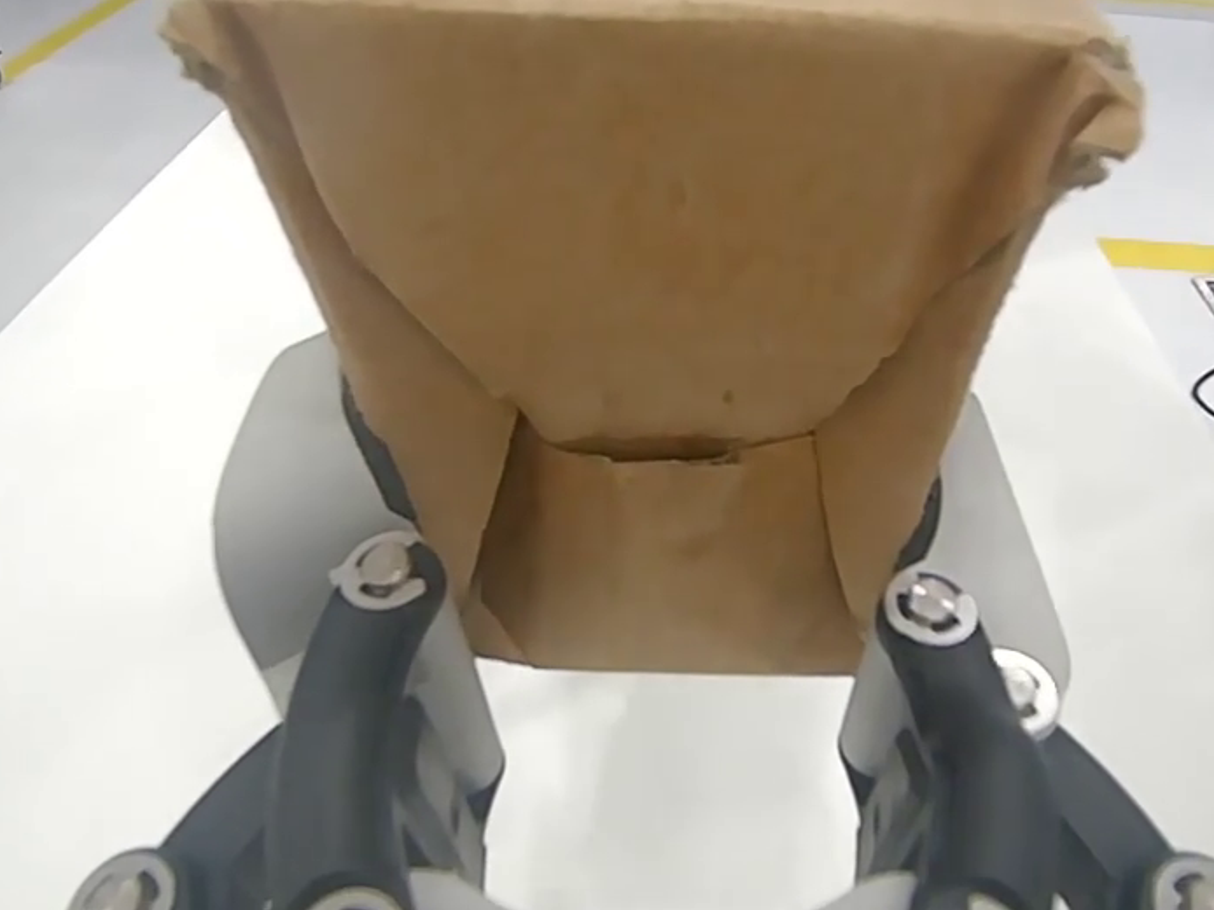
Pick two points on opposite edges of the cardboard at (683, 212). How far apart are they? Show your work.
Physical size ≈ 7.4 cm
Edges: (349, 380), (1093, 9)
Size in pixels = √((1093 − 349)² + (380 − 9)²) = 831 px
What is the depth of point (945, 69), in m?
0.062
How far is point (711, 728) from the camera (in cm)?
27.8
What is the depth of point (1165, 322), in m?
1.496
